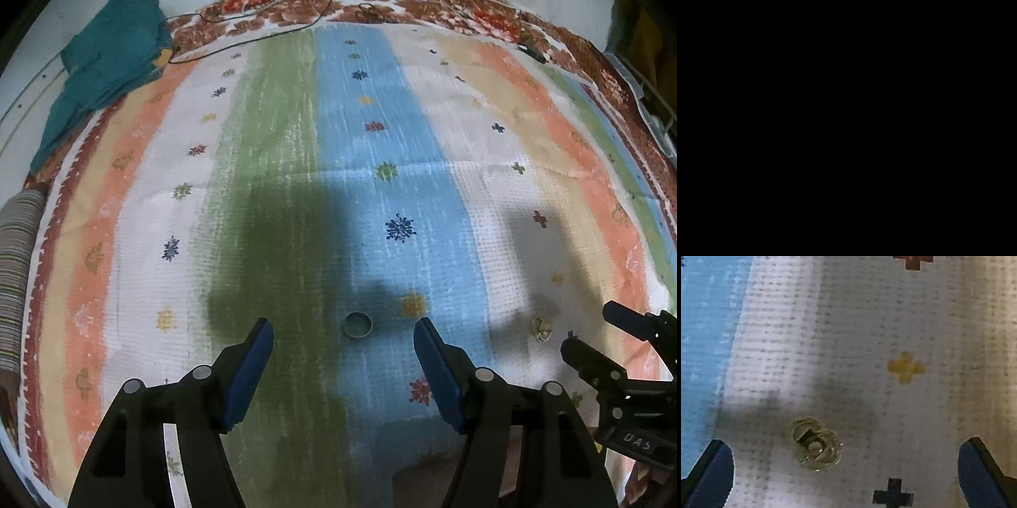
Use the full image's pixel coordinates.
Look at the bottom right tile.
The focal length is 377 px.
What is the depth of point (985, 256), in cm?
17.8
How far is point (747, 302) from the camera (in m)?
0.188
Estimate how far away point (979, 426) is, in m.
0.149
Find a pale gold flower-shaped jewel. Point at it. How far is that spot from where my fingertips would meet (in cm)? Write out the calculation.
Where the fingertips would meet: pixel (855, 457), depth ≈ 12.9 cm
Pale gold flower-shaped jewel: pixel (817, 444), depth ≈ 15.7 cm
Forward = object depth - fingertip depth = 15.7 - 12.9 = 2.8 cm
Right of the fingertips ≈ -1.6 cm
Down from the fingertips ≈ 0.2 cm
Straight-line distance = sqrt(forward^2 + right^2 + down^2) = sqrt(2.8^2 + (-1.6)^2 + 0.2^2) = 3.2 cm
